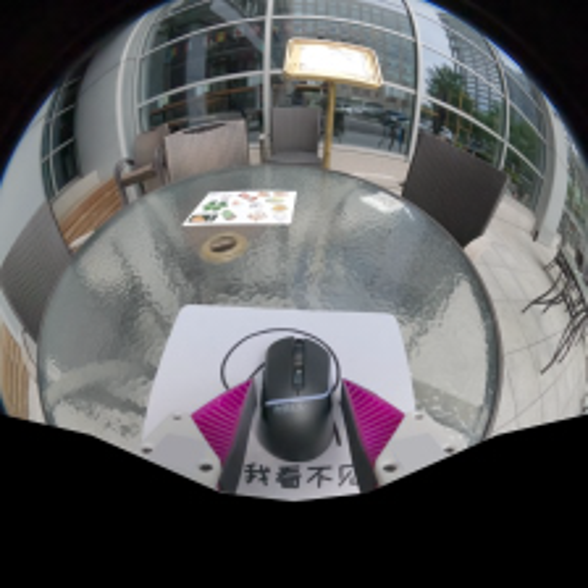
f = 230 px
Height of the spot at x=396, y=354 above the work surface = 0 centimetres
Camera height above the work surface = 21 centimetres
